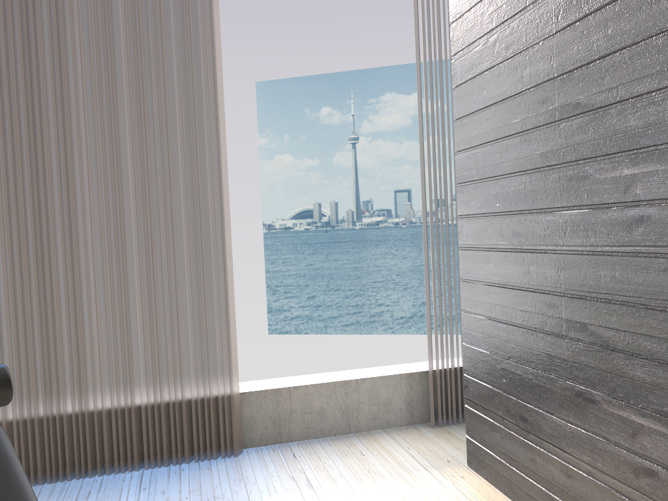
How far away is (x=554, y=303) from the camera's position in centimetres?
174

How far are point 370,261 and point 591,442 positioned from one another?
30591 millimetres

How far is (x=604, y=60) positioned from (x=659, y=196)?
0.40 metres

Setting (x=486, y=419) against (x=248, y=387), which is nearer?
(x=486, y=419)

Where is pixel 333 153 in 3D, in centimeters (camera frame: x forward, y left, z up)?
(3245, 2, 543)

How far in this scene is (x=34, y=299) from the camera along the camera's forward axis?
2.35 meters

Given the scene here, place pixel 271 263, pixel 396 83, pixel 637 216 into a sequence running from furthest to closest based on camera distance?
1. pixel 271 263
2. pixel 396 83
3. pixel 637 216

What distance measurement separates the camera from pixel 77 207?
93.7 inches

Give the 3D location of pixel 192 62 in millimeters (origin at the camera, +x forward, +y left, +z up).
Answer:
(2479, 608, 804)

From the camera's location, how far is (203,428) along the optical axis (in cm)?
253

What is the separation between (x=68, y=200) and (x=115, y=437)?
100 cm

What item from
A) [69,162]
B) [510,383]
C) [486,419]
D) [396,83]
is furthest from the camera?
[396,83]

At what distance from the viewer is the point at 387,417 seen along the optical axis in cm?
283

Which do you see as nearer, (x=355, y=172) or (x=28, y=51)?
(x=28, y=51)

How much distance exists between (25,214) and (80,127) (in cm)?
42

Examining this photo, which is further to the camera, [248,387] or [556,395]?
[248,387]

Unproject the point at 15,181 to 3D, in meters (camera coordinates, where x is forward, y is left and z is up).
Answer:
(2.31, 1.27, 0.28)

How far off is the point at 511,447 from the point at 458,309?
29782 millimetres

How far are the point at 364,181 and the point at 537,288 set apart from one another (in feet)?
100

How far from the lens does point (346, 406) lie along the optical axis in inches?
109

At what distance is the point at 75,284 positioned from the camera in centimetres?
239

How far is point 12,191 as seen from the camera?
7.56 ft

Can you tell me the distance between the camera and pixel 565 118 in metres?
1.65
